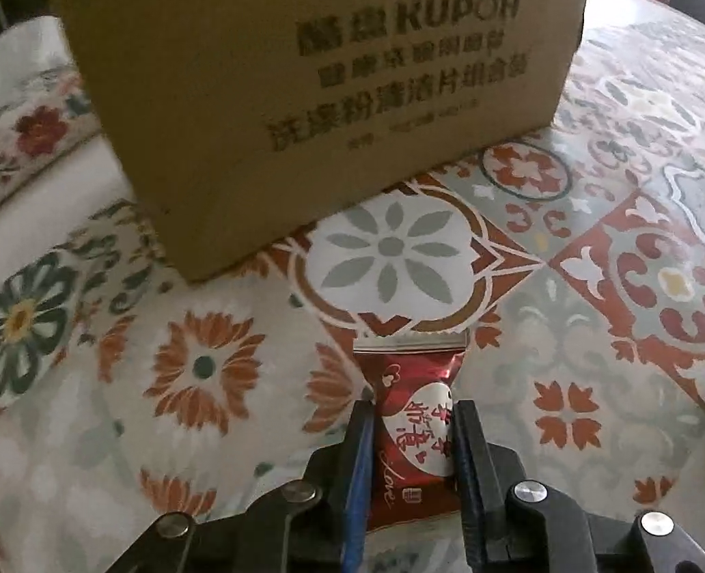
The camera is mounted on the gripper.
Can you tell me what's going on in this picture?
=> A black two-fingered gripper is positioned around a small shiny red packet on a surface covered in a colourful floral tile pattern, with a brown cardboard box printed with Chinese text behind it.
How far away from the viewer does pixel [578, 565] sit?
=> about 4.8 centimeters
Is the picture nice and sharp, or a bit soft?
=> It's a bit soft and grainy, with the printing on the box looking blurry.
